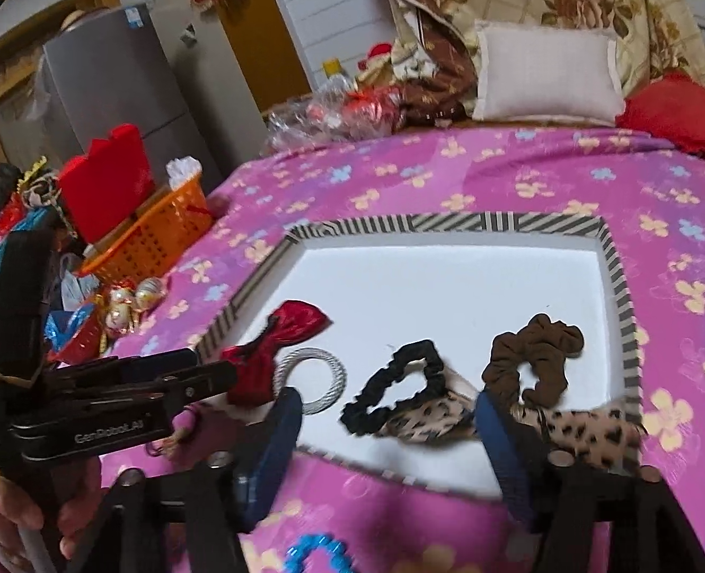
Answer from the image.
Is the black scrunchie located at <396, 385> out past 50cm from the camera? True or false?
false
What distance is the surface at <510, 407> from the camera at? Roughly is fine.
approximately 15cm
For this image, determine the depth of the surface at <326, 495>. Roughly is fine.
approximately 17cm
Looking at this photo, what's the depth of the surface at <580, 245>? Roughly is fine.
approximately 24cm
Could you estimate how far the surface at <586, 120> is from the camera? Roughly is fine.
approximately 56cm
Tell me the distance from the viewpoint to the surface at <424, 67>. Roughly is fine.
approximately 78cm
